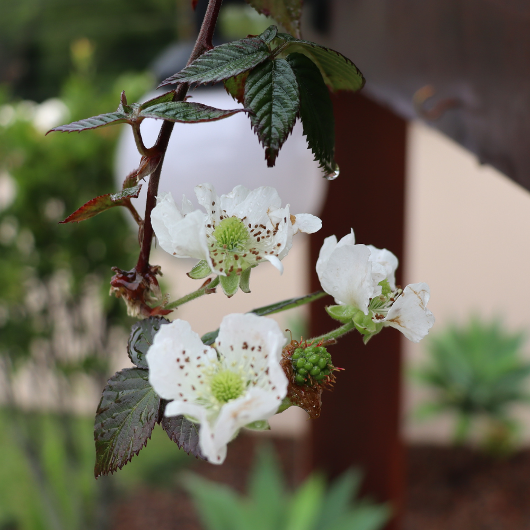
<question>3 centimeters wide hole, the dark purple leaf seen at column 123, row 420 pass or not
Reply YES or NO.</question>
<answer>YES</answer>
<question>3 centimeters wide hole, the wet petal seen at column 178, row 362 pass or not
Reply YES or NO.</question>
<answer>YES</answer>
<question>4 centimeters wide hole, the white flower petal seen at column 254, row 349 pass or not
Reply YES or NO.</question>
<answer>YES</answer>
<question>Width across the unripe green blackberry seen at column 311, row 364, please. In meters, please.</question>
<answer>~0.010 meters</answer>
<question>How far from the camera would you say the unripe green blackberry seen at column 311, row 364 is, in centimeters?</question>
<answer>~22.6 centimeters</answer>
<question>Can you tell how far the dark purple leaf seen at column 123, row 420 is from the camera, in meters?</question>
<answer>~0.230 meters</answer>
